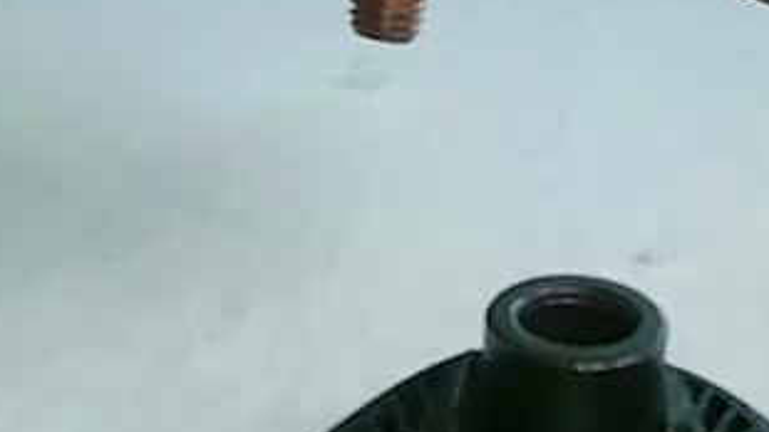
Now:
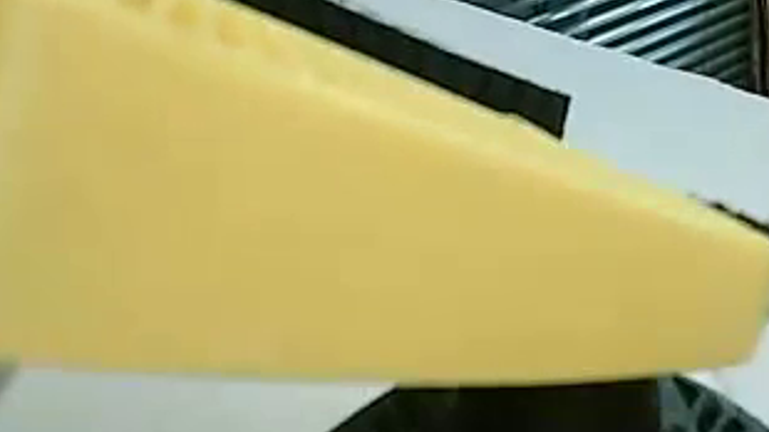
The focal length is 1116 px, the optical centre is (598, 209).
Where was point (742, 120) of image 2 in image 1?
[734, 24]
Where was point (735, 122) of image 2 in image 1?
[727, 26]
